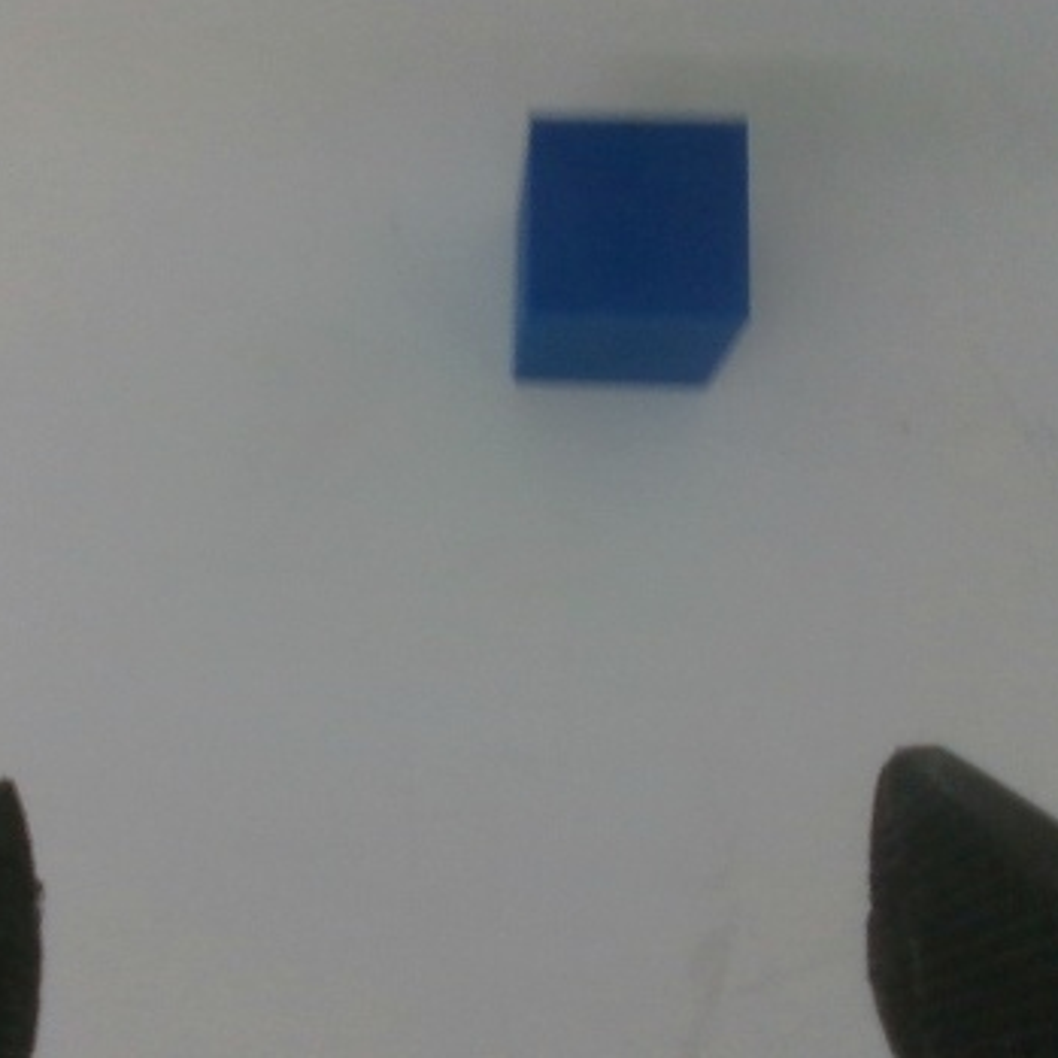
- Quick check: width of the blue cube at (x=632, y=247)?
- 49 millimeters
